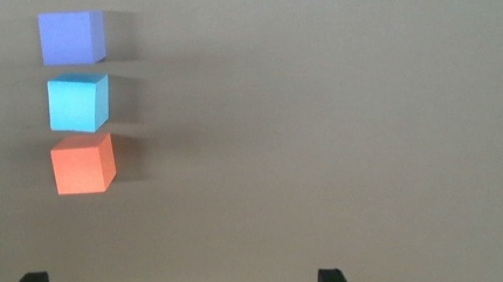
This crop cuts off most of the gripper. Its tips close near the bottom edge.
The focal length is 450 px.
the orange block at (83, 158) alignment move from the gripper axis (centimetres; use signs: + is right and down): -14.9, 4.4
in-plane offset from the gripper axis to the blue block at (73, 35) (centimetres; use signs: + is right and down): -14.8, -10.6
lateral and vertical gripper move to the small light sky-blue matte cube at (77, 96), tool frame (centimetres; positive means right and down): -15.0, -3.5
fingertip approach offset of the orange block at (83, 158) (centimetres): 40.0
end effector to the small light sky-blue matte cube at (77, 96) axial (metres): 0.389
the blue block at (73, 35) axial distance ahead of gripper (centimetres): 37.2
